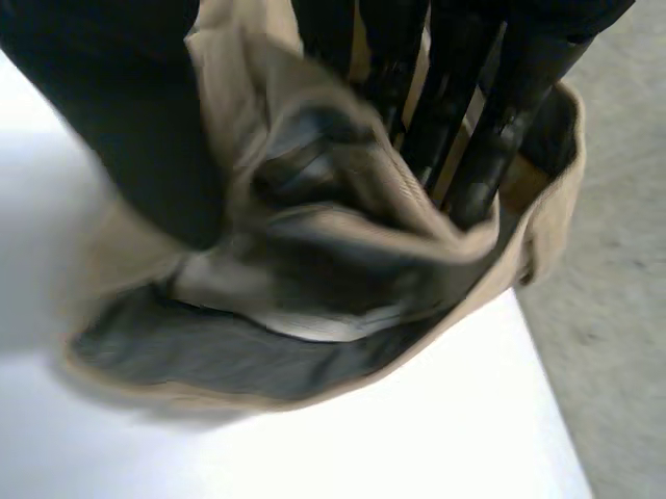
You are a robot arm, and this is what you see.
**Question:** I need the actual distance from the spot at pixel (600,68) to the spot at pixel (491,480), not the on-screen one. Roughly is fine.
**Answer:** 61cm.

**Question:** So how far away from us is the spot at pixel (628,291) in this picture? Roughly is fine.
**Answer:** 57cm.

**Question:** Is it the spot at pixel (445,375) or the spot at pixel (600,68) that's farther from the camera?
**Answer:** The spot at pixel (600,68).

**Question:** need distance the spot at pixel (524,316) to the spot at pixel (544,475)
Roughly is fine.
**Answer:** 26cm.

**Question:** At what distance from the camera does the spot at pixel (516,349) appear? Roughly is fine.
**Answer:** 53cm.

